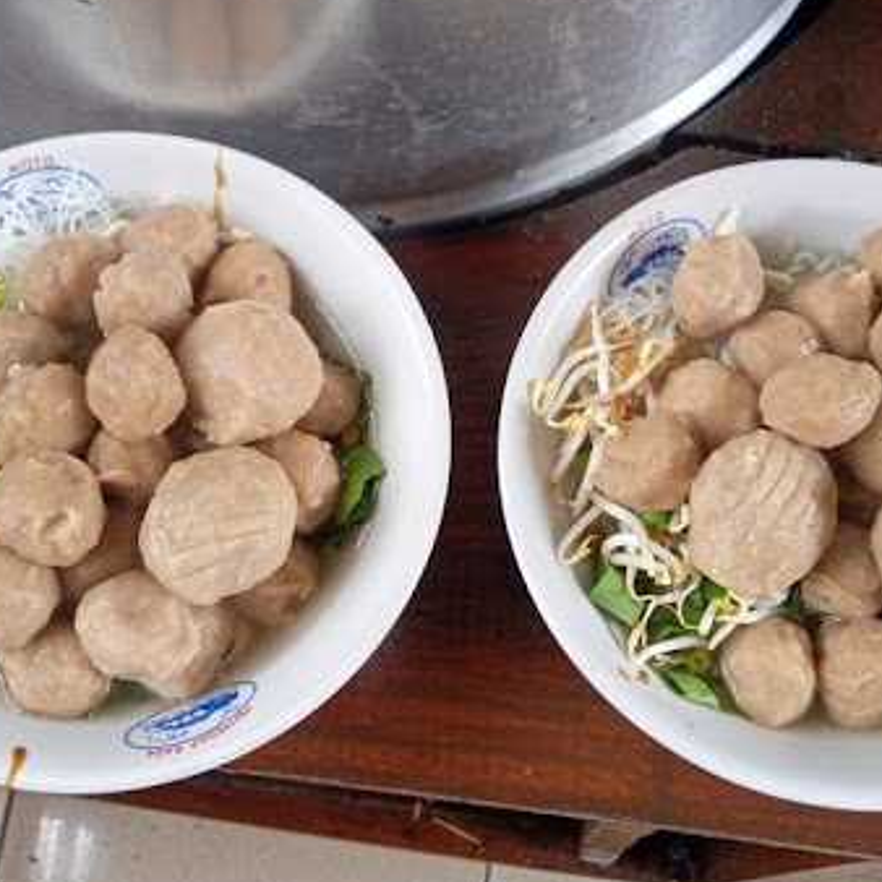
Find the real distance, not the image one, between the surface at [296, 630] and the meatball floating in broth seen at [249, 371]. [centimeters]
approx. 7.2 centimeters
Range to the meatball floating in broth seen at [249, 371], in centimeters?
approx. 62.6 centimeters
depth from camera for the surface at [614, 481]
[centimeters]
approx. 64.0 centimeters
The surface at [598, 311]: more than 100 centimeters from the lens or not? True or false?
false
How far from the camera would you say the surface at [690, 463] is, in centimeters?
approx. 64.3 centimeters
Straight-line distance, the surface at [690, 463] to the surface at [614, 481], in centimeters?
approx. 2.2 centimeters
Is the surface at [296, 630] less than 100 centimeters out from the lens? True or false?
true
